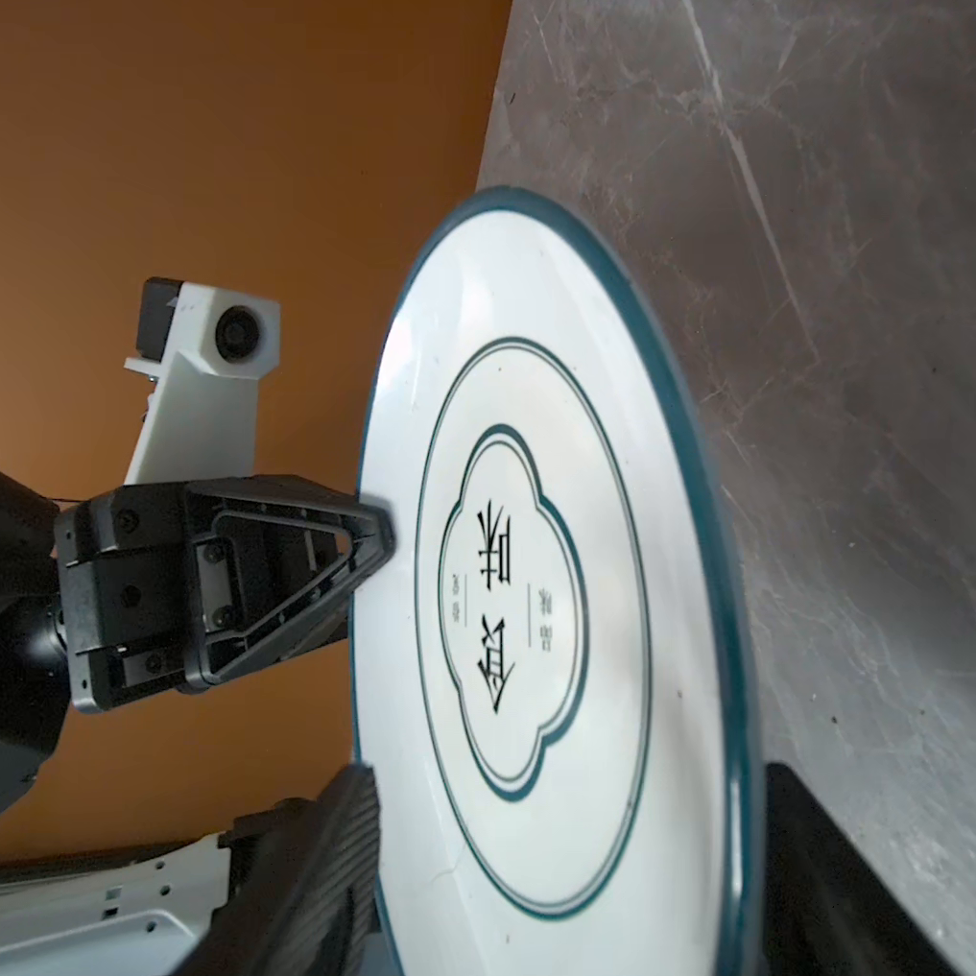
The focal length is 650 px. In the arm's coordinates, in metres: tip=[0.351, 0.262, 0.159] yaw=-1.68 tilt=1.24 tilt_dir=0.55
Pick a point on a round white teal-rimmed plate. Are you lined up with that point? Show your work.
Round white teal-rimmed plate: pixel (554, 706)
Where the gripper would land if lowered straight down: (614, 792)
Offset right in the image ≈ -0.022 m
Offset up in the image ≈ 0.011 m
Image right, in the arm's axes = (cos(yaw), sin(yaw)) = (cos(-1.68), sin(-1.68)) = (-0.109, -0.994)
Image up, in the arm's axes = (-sin(yaw), cos(yaw)) = (0.994, -0.109)
Move = offset right · image right + offset up · image up = -0.022 · (-0.109, -0.994) + 0.011 · (0.994, -0.109) = (0.013, 0.021) m
New position = tip + move = (0.351, 0.262) + (0.013, 0.021) = (0.364, 0.283) m
Length of the move = √(0.013² + 0.021²) = 0.025 m
Lined up (within 0.02 m)? 0.025 ≥ 0.02, so no
